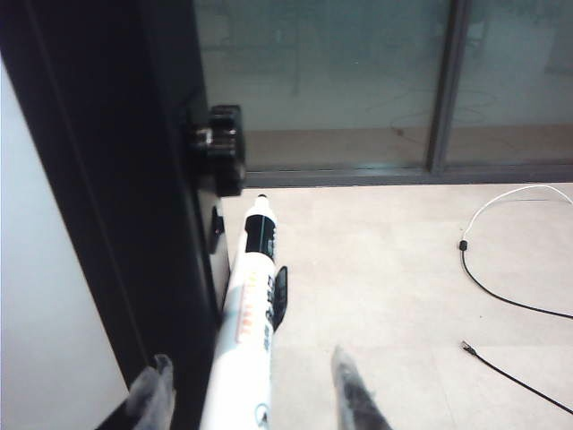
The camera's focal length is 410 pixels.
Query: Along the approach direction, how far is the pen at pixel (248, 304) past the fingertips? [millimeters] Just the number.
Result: 23
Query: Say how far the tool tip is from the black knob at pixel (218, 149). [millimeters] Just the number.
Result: 53
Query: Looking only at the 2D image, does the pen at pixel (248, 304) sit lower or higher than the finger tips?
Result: higher
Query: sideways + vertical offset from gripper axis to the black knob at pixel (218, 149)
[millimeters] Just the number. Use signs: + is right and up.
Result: [-8, 46]
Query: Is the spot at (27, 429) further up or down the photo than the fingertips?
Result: down
